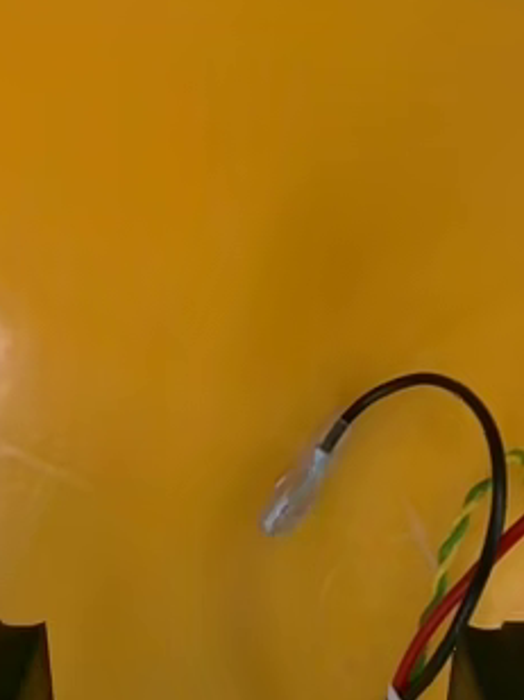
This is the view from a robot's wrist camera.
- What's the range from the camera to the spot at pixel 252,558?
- That's 6.5 in.
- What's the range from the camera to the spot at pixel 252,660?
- That's 6.8 in.
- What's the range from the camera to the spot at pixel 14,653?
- That's 4.0 in.
